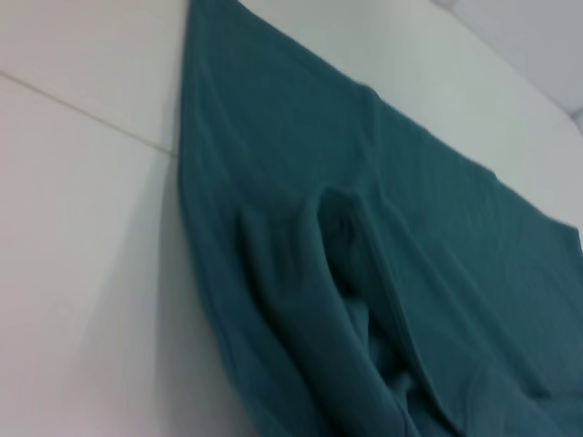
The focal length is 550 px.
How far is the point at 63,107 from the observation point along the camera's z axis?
0.278 metres

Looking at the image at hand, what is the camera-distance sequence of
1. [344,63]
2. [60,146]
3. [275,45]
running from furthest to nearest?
[344,63] > [275,45] > [60,146]

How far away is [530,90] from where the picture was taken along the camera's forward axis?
944 mm

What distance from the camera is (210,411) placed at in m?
0.240

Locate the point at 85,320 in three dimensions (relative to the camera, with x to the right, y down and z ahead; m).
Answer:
(-0.081, 0.040, 0.227)

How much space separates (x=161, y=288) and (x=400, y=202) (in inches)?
9.34

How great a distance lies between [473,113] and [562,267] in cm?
21.4

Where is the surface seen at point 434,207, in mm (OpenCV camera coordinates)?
(125, -13, 466)

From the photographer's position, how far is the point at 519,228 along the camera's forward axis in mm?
574

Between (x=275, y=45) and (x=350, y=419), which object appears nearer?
(x=350, y=419)

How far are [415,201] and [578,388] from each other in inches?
7.94

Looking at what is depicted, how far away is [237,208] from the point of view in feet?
1.037

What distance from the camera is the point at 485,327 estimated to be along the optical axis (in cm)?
41.8

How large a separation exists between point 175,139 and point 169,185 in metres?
0.034

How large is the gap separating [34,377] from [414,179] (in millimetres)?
342

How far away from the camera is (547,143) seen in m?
0.834

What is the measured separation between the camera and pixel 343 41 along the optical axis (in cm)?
54.5

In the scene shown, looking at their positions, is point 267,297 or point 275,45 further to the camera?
point 275,45

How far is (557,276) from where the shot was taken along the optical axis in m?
0.565

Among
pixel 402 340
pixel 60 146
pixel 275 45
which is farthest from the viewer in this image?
pixel 275 45

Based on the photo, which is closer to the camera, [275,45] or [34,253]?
[34,253]

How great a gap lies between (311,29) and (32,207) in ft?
1.142

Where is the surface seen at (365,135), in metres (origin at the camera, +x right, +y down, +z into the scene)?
(0.066, -0.072, 0.458)
